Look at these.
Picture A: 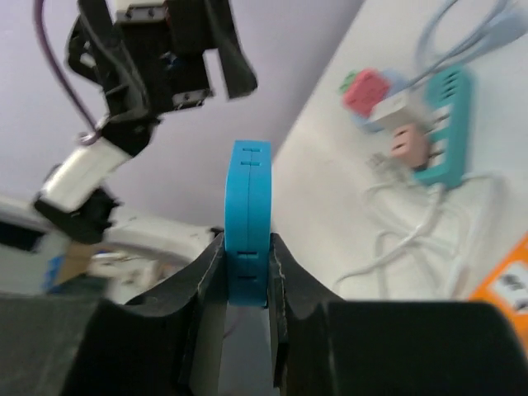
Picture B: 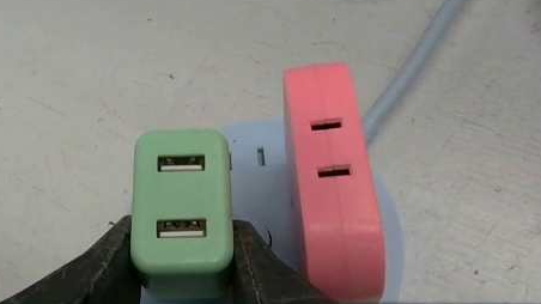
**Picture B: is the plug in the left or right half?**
Left.

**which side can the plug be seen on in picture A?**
Right.

